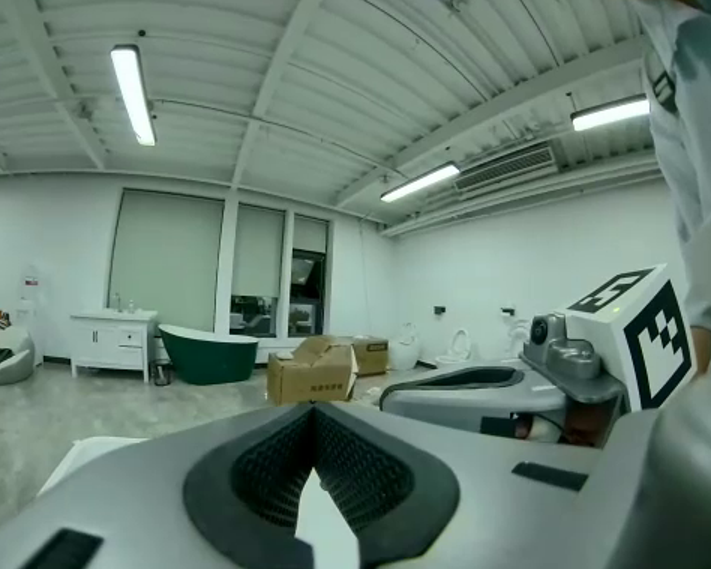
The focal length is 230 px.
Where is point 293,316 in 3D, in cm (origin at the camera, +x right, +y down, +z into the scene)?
(-109.7, 56.4, 389.1)

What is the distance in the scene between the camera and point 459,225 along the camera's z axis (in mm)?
3862

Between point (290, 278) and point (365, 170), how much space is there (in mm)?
2085

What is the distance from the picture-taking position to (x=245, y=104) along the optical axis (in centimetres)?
170.0

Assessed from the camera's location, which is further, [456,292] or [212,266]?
[456,292]

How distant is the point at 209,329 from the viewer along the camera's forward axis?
2875 mm

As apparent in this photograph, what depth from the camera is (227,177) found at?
9.301 ft

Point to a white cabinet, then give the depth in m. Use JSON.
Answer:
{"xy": [113, 343], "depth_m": 1.643}

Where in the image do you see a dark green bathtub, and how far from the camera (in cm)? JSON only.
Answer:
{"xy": [209, 353], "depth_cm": 222.0}

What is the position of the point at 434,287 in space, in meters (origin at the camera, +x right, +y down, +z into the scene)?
(1.467, 0.051, 4.229)

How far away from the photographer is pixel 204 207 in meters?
2.865

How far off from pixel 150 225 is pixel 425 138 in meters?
3.778

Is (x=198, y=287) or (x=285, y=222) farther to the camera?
(x=285, y=222)

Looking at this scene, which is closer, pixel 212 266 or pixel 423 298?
pixel 212 266

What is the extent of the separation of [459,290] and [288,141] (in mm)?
3418

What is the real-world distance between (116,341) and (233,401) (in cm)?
160.2

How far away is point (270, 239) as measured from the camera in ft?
11.726

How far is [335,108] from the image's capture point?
1935 millimetres

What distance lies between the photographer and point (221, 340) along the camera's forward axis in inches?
100.15
